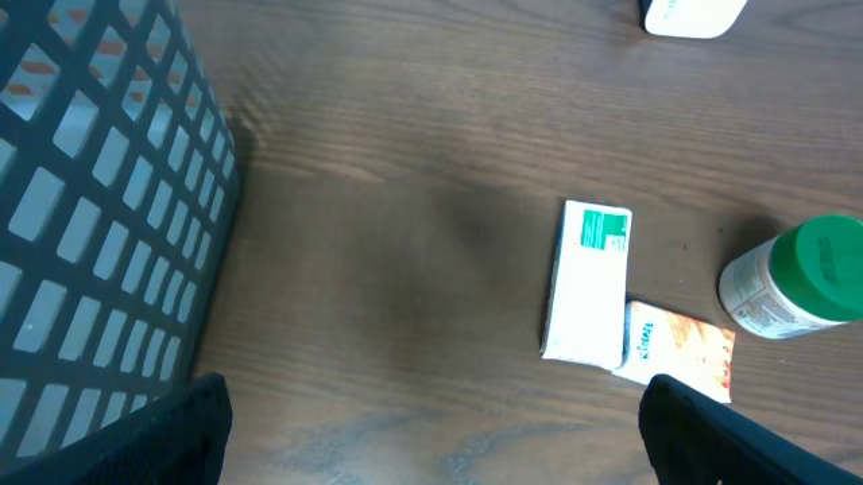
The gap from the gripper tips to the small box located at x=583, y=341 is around 23.2 cm.
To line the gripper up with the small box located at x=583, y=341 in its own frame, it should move 10.2 cm to the right and 12.1 cm down.
